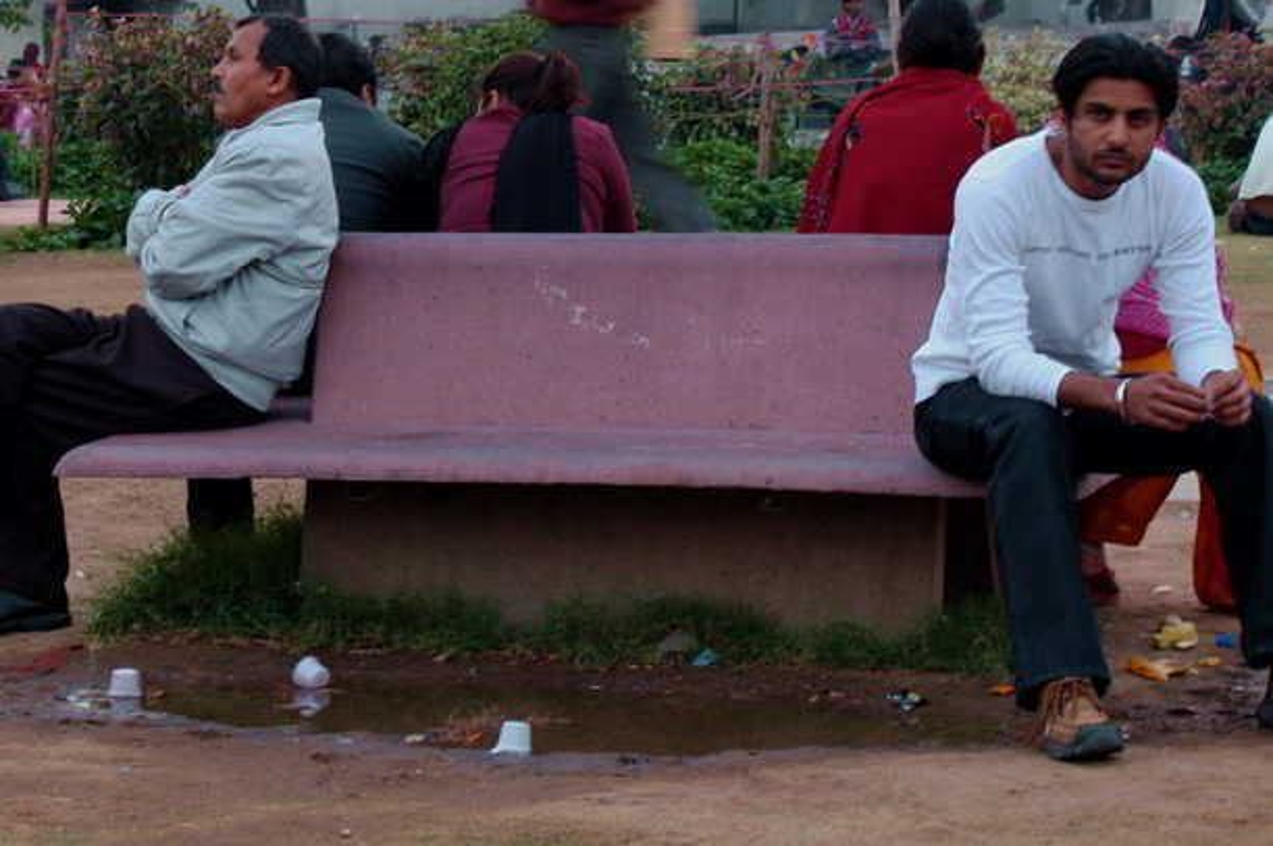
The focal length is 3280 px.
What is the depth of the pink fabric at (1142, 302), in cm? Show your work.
Endpoints: (1114, 327), (1224, 288)
True span ≈ 28.7 cm
Apparent span = √((1224 − 1114)² + (327 − 288)²) = 117 px
Distance from the camera = focal length × true span ÷ apparent span = 3280 × 28.7 ÷ 117 = 804.6 cm
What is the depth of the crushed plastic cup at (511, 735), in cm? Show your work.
Endpoints: (491, 748), (532, 748)
True span ≈ 8.0 cm
Apparent span = 532 − 491 = 41 px
Distance from the camera = focal length × true span ÷ apparent span = 3280 × 8.0 ÷ 41 = 640.0 cm
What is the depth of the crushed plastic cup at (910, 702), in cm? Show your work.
Endpoints: (889, 694), (925, 706)
True span ≈ 7.9 cm
Apparent span = √((925 − 889)² + (706 − 694)²) = 38 px
Distance from the camera = focal length × true span ÷ apparent span = 3280 × 7.9 ÷ 38 = 681.9 cm
